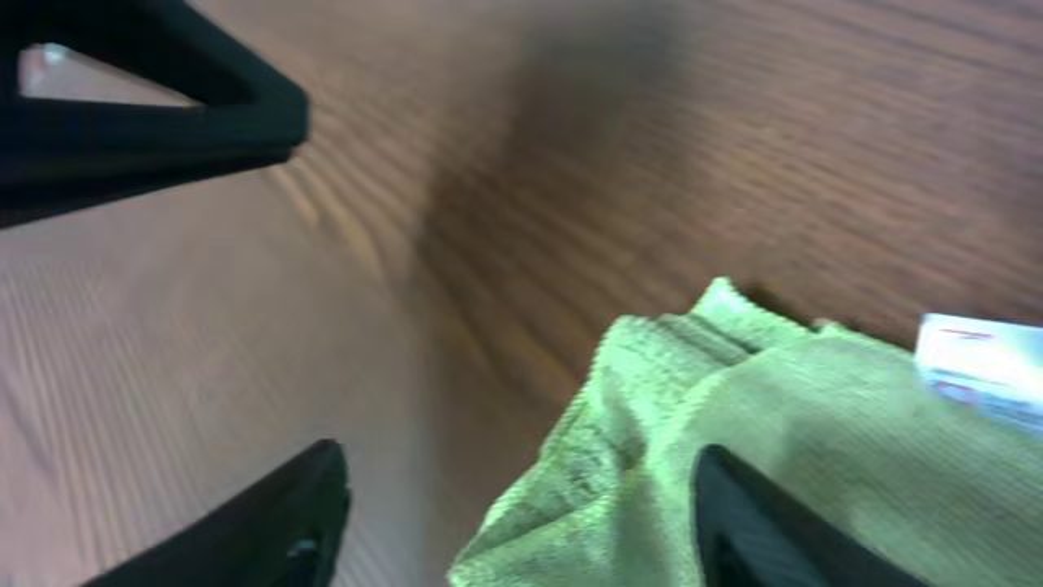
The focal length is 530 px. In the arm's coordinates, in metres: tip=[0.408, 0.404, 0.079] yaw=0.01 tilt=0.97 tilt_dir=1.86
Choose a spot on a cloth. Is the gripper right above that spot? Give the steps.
Cloth: at (915, 473)
Where the gripper would land: (589, 512)
Offset right in the image ≈ 0.072 m
Offset up in the image ≈ 0.004 m
Image right, in the arm's axes = (cos(yaw), sin(yaw)) = (cos(0.01), sin(0.01)) = (1.000, 0.010)
Image up, in the arm's axes = (-sin(yaw), cos(yaw)) = (-0.010, 1.000)
Move = offset right × image right + offset up × image up = 0.072 × (1.000, 0.010) + 0.004 × (-0.010, 1.000) = (0.072, 0.005) m
Goal = tip + move = (0.408, 0.404) + (0.072, 0.005) = (0.480, 0.409) m
Length of the move = √(0.072² + 0.005²) = 0.072 m
Lined up (within 0.02 m)? 0.072 ≥ 0.02, so no
